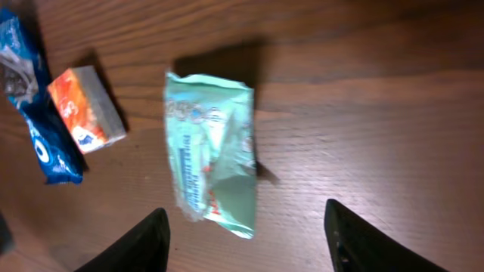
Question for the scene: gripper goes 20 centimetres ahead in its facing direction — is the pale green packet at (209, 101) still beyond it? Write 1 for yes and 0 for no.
0
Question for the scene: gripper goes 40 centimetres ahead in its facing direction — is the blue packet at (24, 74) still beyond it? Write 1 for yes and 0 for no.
0
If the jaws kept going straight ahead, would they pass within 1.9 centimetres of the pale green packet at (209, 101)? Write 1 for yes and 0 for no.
0
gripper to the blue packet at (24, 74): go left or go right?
Left
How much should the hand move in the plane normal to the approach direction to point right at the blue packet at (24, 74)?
Left: 21.8 centimetres / up: 2.5 centimetres
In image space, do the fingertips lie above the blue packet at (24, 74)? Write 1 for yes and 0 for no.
0
